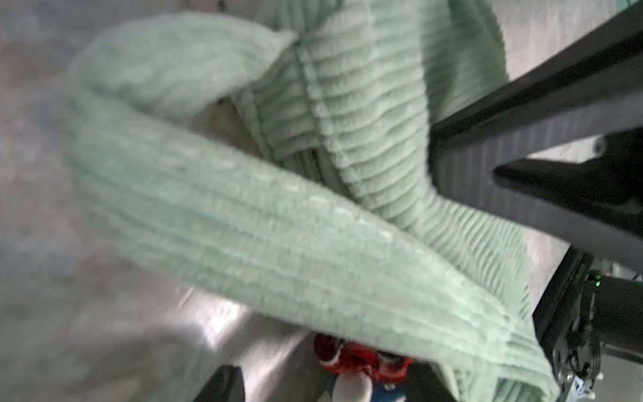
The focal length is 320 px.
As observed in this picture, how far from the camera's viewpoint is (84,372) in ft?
0.28

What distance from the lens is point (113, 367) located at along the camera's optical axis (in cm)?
9.0

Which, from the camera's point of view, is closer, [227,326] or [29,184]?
[29,184]

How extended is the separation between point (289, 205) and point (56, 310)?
65 millimetres

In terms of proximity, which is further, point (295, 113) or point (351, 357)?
point (351, 357)

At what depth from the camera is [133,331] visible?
3.66 inches

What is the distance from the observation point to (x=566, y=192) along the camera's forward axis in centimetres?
8.7

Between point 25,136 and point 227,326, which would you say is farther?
point 227,326

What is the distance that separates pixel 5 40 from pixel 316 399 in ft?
0.47

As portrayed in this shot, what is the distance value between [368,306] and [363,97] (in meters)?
0.05

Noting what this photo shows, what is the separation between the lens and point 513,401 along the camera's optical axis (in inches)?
5.30

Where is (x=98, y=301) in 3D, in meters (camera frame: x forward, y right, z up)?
(0.087, -0.059, -0.025)

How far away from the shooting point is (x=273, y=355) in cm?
12.1

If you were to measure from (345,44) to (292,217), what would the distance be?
40 millimetres

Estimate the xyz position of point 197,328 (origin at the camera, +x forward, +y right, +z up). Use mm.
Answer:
(104, -40, -38)

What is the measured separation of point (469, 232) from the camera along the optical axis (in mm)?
110

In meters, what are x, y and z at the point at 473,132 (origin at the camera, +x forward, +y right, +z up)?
(0.087, 0.041, 0.017)

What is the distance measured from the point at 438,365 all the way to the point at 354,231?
54 millimetres

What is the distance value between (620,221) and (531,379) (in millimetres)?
74

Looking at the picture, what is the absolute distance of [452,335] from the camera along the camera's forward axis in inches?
3.74

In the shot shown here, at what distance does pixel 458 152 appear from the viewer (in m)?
0.09
